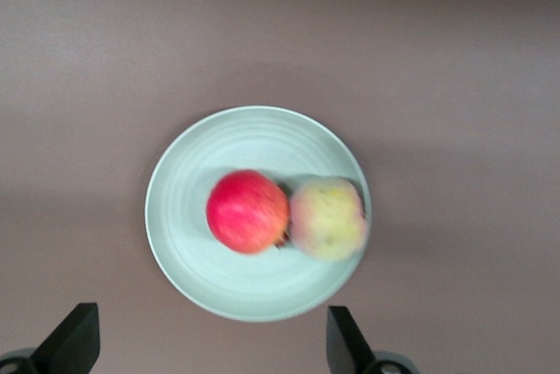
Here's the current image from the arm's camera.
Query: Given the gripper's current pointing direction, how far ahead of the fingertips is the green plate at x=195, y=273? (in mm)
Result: 247 mm
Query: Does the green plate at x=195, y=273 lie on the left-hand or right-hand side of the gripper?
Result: left
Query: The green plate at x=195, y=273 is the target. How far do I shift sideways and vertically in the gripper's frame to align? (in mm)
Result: 37 mm to the left, 77 mm down
